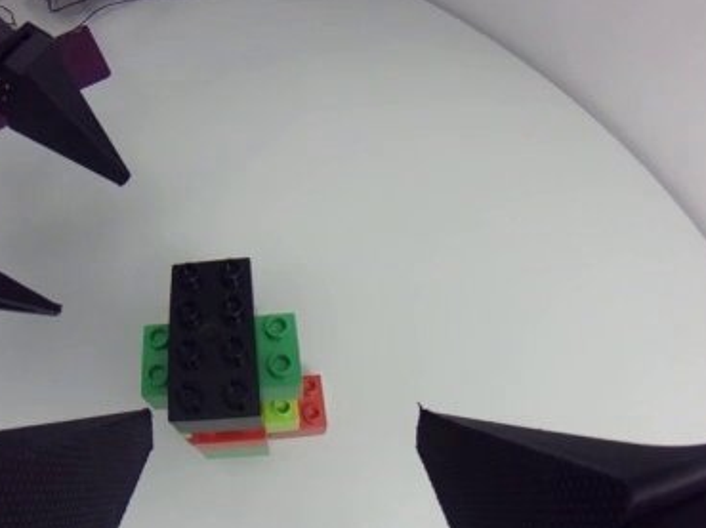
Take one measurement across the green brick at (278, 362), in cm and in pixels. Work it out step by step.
True span: about 3.3 cm
Opposite edges: (275, 316), (281, 399)
Span in the image = sqrt((281 - 275)^2 + (399 - 316)^2) = 83 px
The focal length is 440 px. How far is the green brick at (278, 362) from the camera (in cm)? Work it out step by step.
Depth = focal length * true span / span in the image = 440 * 3.3 / 83 = 17.5 cm
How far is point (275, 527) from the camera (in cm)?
22.0
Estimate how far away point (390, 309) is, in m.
0.286
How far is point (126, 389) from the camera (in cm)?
25.9
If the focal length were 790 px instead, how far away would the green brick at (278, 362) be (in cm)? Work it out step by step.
Depth = focal length * true span / span in the image = 790 * 3.3 / 83 = 31.4 cm
